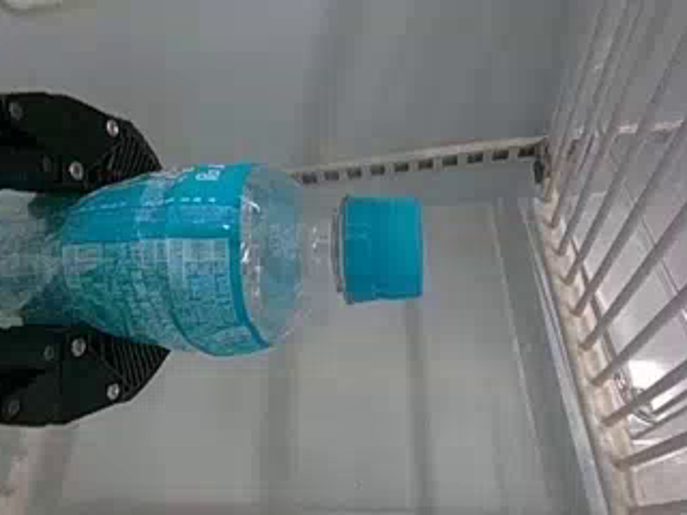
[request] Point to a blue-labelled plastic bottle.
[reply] (179,258)
